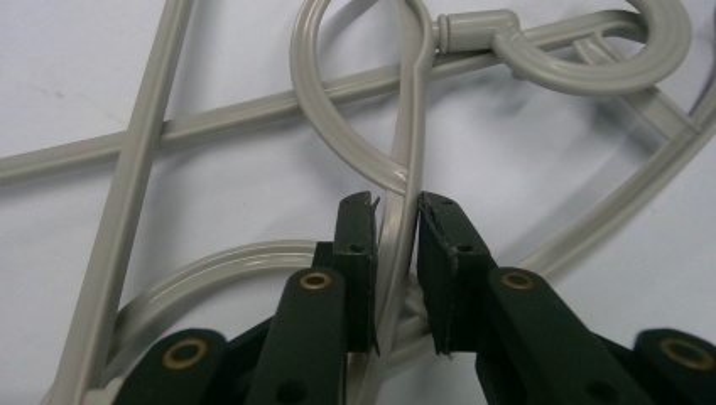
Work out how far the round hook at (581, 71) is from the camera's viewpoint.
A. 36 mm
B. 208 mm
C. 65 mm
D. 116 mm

D

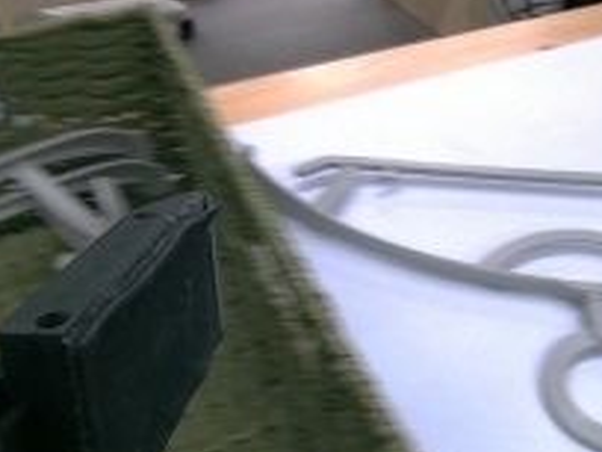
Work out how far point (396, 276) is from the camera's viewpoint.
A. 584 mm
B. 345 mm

B

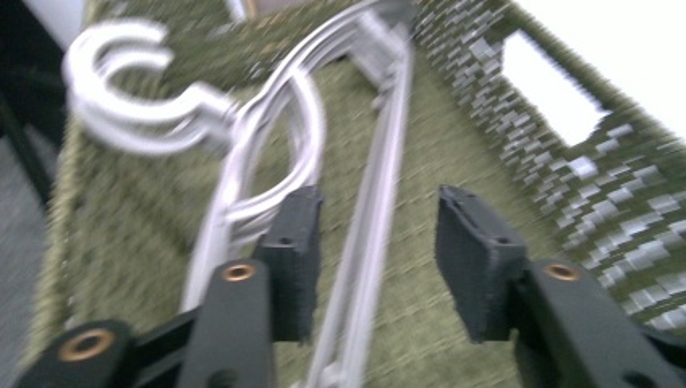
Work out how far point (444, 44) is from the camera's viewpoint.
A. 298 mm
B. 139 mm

A

